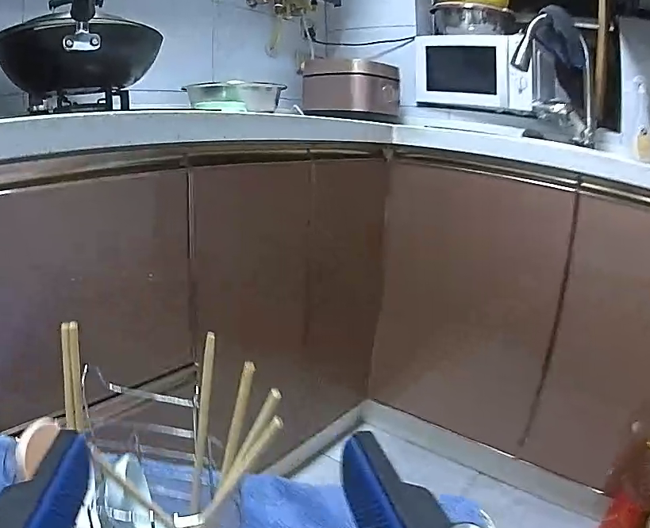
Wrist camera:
**Out of the spot at pixel (131, 58) and the spot at pixel (396, 54), which is closer in?
(a) the spot at pixel (131, 58)
(b) the spot at pixel (396, 54)**
(a)

**Check whether the distance from the camera to the spot at pixel (289, 79) is below 410 cm.
(a) Yes
(b) No**
(a)

**Estimate the distance between the camera and the spot at pixel (377, 407).
(a) 401.3 cm
(b) 128.9 cm
(c) 227.4 cm**
(b)

